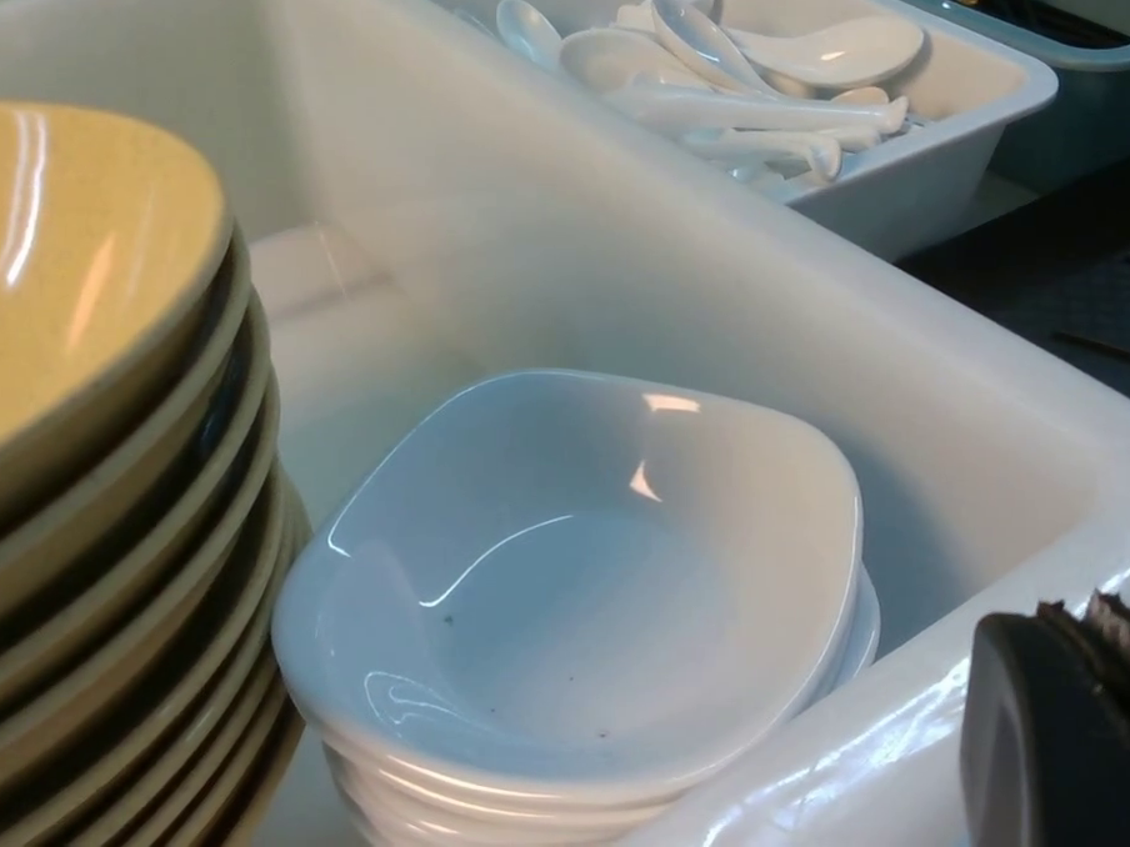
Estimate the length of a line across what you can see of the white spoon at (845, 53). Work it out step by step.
Real span ≈ 8.0 cm
Edge pixels: (754, 63), (921, 45)
Span in pixels = √((921 - 754)² + (63 - 45)²) = 168 px
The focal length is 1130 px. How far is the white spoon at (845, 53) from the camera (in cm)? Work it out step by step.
Depth = focal length · real span / span in pixels = 1130 · 8.0 / 168 = 53.8 cm
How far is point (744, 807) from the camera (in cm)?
18.3
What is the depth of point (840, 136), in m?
0.484
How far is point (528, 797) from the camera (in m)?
0.210
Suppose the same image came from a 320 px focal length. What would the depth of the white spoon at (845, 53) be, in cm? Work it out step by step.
Depth = focal length · real span / span in pixels = 320 · 8.0 / 168 = 15.2 cm
